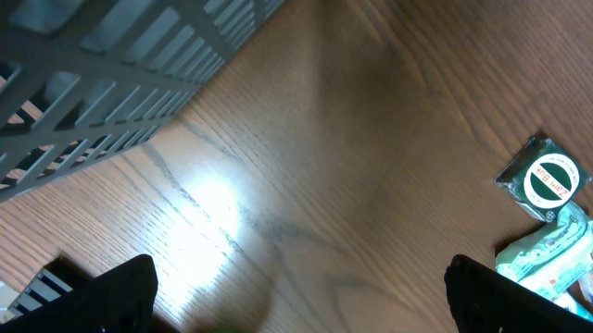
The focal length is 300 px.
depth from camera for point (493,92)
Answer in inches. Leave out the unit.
12.1

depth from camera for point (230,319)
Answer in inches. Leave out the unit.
12.9

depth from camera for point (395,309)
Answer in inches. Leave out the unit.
13.3

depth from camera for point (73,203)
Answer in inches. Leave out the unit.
11.9

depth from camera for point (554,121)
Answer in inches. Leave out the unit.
12.4

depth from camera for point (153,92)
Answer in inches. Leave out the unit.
7.1

